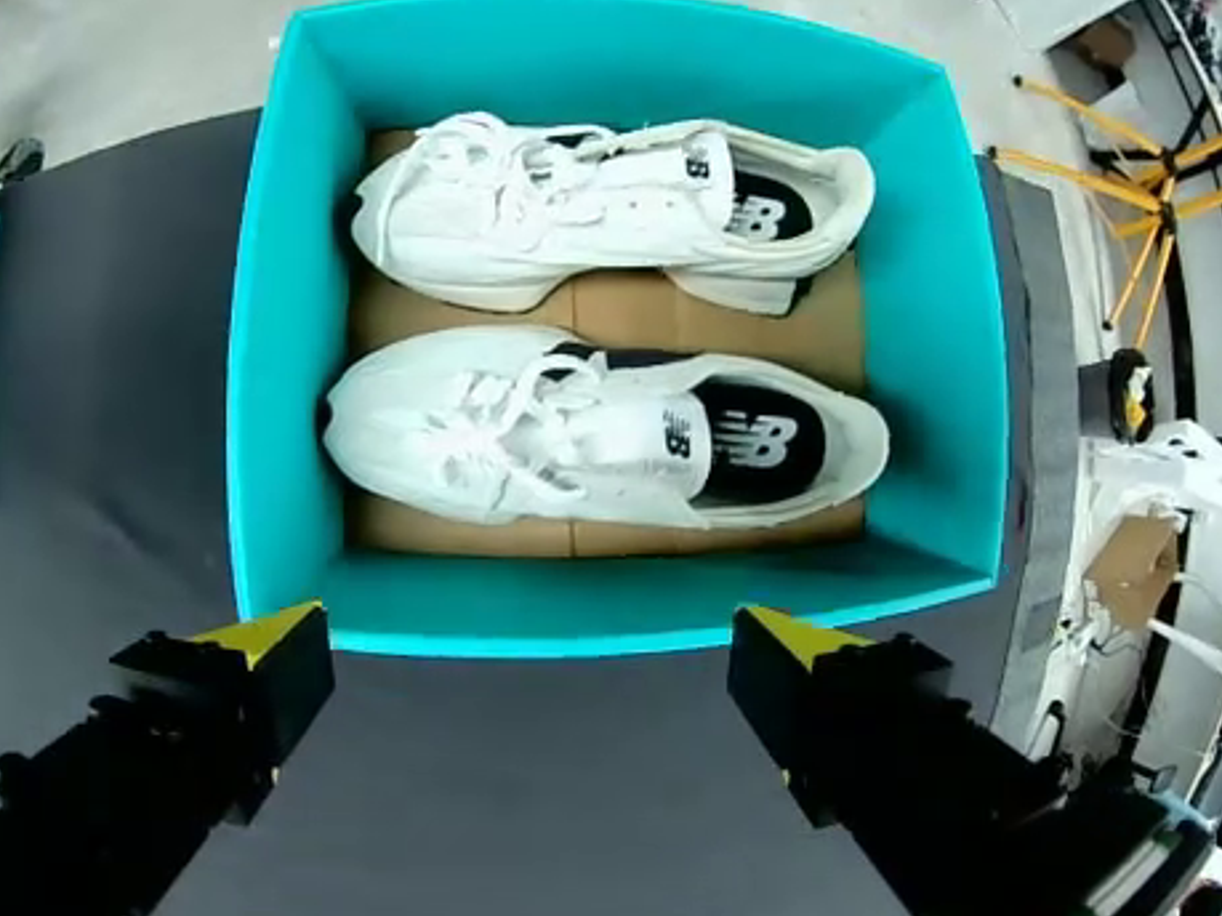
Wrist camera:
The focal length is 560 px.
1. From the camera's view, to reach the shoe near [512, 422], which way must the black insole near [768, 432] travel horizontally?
Left.
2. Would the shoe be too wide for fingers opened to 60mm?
Yes.
